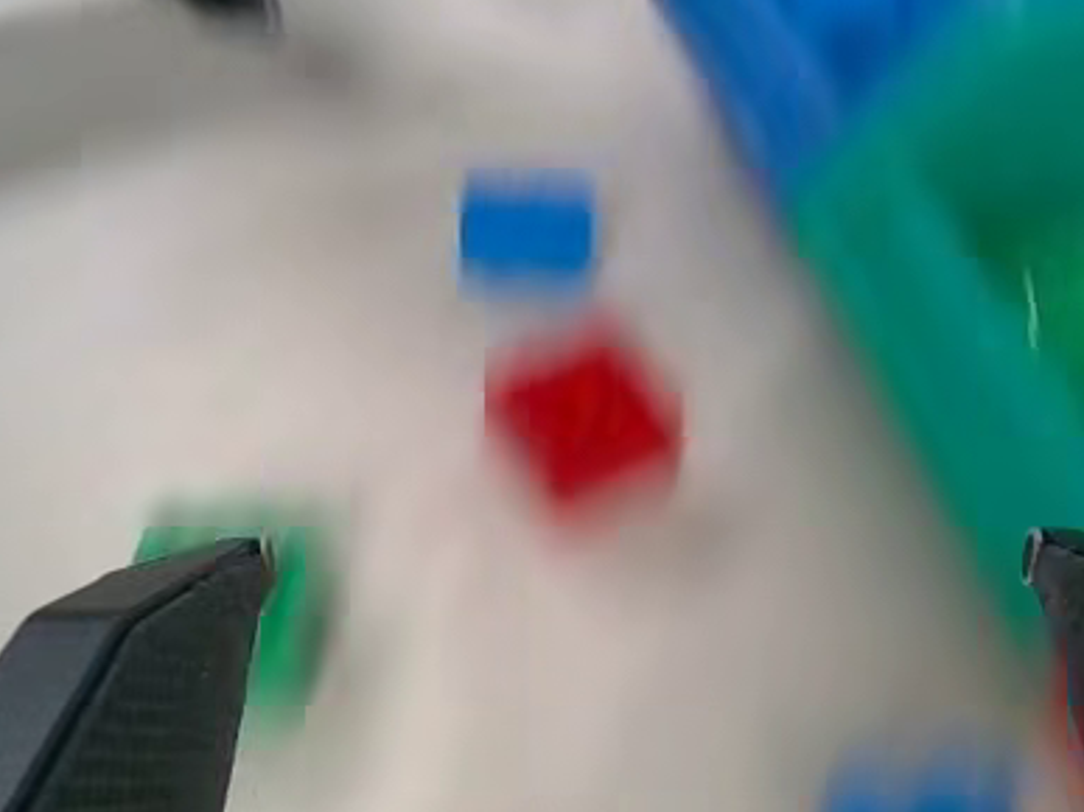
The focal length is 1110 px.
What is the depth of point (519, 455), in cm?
24.7
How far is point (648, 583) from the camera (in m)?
0.230
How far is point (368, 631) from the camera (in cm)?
22.4
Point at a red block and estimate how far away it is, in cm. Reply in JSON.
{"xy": [578, 404], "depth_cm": 24.3}
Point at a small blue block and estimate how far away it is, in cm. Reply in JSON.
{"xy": [522, 222], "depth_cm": 29.8}
